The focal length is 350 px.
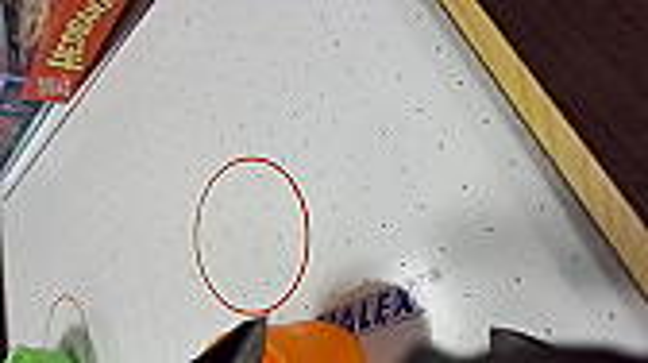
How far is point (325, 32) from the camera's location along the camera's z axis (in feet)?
0.817

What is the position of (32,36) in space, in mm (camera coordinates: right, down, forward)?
(-340, -170, 406)

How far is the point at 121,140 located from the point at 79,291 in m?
0.200

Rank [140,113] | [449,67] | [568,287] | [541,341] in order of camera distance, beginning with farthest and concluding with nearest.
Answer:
1. [140,113]
2. [449,67]
3. [568,287]
4. [541,341]

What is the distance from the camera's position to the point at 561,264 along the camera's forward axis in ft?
0.528

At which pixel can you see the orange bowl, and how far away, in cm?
(298,345), 16.7 cm

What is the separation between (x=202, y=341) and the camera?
29.9 centimetres

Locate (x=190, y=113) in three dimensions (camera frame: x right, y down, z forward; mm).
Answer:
(-126, -65, 332)

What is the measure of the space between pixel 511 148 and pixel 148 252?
0.338m

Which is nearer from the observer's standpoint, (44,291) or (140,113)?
(140,113)

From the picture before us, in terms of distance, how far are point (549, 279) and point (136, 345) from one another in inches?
14.64

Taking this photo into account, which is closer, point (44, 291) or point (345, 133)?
point (345, 133)

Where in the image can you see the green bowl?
[28, 357]

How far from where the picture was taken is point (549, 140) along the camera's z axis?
0.156 metres

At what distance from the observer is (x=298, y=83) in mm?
260

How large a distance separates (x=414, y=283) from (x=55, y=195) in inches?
20.66

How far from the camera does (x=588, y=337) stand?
153 mm

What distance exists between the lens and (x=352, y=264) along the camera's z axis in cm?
22.3

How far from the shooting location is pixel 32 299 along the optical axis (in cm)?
51.4
